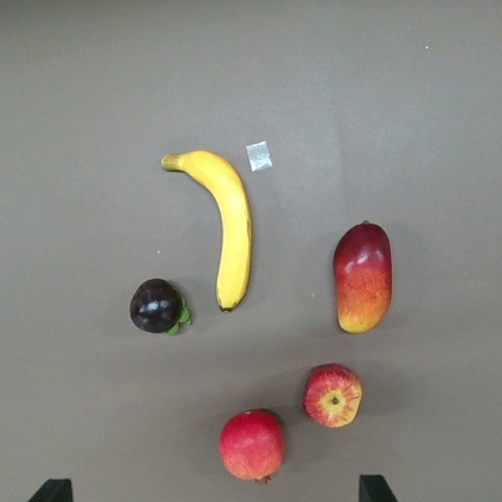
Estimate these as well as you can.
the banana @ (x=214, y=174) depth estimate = 532 mm
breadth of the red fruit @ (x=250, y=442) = 73 mm
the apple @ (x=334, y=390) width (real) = 63 mm
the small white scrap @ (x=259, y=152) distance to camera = 553 mm
